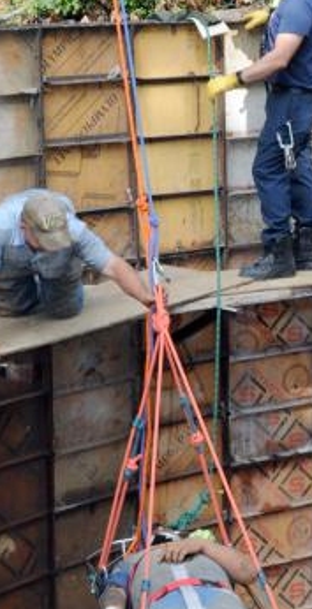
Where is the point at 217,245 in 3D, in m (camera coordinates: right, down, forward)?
(0.40, -0.38, 10.00)

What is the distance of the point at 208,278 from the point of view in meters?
10.0

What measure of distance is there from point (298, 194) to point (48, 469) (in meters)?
2.51

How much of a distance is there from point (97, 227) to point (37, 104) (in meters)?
0.99

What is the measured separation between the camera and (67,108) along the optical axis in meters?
10.3

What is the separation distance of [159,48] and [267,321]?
2232 millimetres

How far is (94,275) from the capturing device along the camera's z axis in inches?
414

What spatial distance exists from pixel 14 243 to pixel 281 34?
2.17 meters

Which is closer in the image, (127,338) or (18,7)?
(127,338)

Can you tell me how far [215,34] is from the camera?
34.9ft

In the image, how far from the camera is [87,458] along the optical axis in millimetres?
10735

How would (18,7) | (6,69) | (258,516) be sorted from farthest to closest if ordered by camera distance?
(18,7) → (258,516) → (6,69)

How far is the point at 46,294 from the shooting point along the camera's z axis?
8.92 m

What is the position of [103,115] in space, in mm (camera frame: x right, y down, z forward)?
(-357, -1279, 10413)

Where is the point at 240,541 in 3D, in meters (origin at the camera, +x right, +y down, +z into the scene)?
(0.63, 1.76, 11.50)

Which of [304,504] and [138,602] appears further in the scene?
[304,504]

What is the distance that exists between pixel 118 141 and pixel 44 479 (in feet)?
7.72

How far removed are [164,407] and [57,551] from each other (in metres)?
1.30

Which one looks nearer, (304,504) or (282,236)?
(282,236)

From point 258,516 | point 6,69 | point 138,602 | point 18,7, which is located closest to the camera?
point 138,602

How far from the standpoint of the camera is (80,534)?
35.3 ft

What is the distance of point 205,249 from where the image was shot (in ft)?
36.4

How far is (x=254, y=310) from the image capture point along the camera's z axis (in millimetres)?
11388
